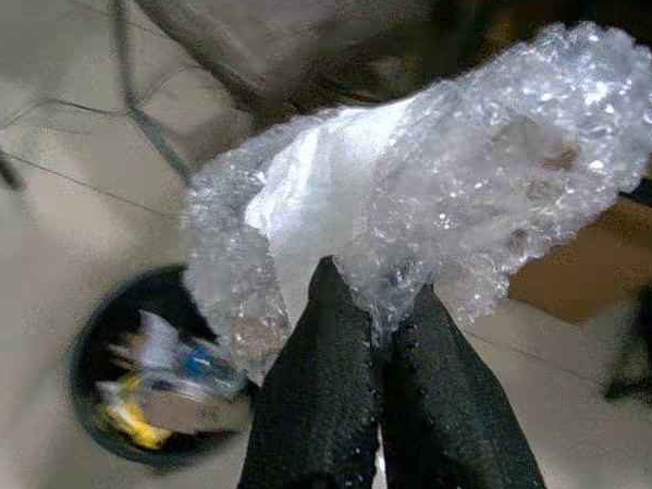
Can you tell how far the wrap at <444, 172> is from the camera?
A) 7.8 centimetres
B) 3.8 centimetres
A
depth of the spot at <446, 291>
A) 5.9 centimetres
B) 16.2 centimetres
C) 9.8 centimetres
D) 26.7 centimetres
C
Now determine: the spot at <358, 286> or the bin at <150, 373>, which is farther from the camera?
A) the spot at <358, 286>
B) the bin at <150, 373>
B
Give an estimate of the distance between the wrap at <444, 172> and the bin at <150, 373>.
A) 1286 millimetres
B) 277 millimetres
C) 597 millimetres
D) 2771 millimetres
C
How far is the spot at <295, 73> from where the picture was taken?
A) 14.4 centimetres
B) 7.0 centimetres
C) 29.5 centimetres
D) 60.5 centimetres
D
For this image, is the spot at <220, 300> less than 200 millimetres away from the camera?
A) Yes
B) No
A
